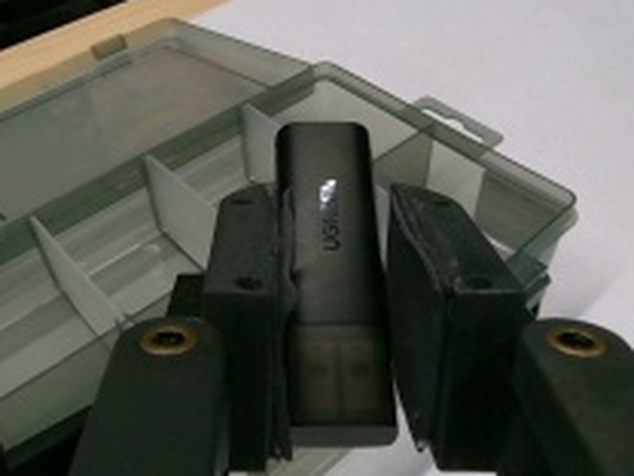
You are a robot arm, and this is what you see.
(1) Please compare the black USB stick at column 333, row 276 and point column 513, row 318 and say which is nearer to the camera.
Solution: I'd say point column 513, row 318.
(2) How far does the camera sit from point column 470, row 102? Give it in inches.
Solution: About 13.6 in from the camera.
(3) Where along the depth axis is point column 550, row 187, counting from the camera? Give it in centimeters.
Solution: Maybe 23.4 cm.
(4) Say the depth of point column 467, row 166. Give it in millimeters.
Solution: Looks like 259 mm.
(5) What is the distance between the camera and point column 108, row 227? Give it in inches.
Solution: Close to 10.1 in.
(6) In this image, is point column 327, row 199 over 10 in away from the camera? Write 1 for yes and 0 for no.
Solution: 0
